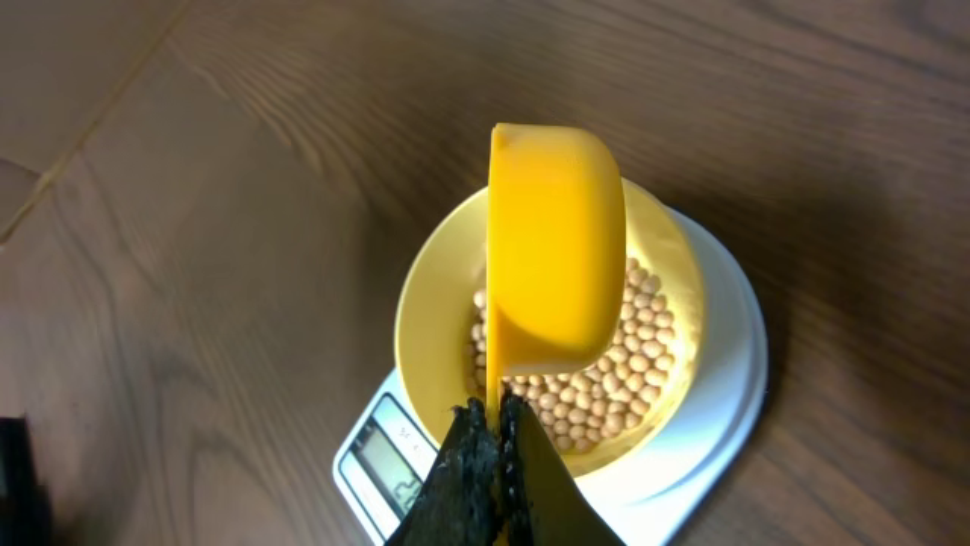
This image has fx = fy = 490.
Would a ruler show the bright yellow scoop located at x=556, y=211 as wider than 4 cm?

No.

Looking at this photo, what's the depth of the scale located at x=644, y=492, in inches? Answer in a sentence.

From where the picture was taken, the scale located at x=644, y=492 is about 7.3 in away.

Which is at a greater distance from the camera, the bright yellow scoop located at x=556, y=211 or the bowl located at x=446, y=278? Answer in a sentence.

Of the bright yellow scoop located at x=556, y=211 and the bowl located at x=446, y=278, the more distant from the viewpoint is the bowl.

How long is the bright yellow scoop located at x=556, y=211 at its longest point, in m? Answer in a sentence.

A ruler laid along the bright yellow scoop located at x=556, y=211 would read about 0.054 m.

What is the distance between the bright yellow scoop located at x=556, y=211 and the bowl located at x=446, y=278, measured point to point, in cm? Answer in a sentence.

The bright yellow scoop located at x=556, y=211 and the bowl located at x=446, y=278 are 12.7 cm apart.

